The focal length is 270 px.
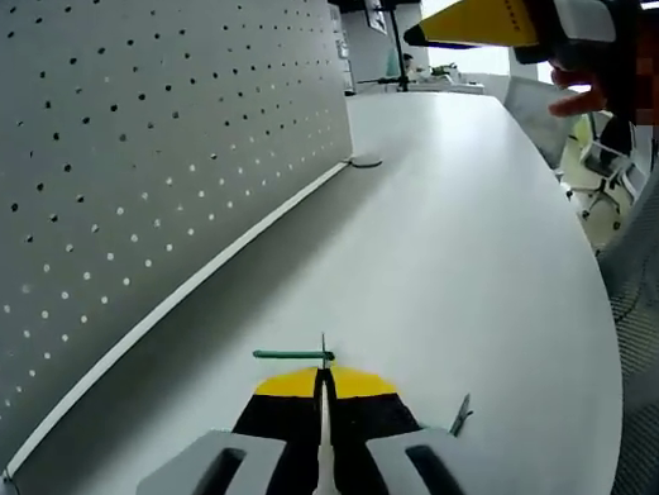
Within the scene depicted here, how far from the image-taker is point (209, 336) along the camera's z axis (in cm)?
18.3

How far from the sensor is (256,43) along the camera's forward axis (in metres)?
0.221

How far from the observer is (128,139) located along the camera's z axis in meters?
0.149

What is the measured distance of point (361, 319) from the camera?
0.591 ft

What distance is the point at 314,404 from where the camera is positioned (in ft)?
0.245

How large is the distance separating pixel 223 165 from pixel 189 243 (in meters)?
0.082

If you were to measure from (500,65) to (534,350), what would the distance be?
5.100 m

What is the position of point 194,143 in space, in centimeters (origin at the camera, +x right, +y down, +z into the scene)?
(-11.9, -9.1, 20.2)

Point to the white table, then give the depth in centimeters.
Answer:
(469, 244), 22.2 centimeters

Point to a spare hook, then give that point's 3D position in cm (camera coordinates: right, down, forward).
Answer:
(461,412), at (6.5, 8.1, 10.2)

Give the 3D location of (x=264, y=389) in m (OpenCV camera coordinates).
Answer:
(-0.022, 0.049, 0.082)

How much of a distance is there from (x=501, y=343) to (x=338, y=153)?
360mm

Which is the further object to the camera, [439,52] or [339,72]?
[439,52]

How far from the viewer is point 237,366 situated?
16.0 cm

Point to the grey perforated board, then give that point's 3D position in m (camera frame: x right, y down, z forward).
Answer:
(103, 144), at (-0.163, -0.073, 0.131)

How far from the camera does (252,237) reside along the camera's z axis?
0.290 m

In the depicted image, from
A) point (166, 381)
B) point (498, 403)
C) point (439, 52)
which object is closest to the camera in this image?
point (498, 403)

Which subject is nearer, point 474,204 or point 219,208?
point 219,208

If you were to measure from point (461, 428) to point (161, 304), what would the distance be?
0.257 meters

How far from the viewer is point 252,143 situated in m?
0.260
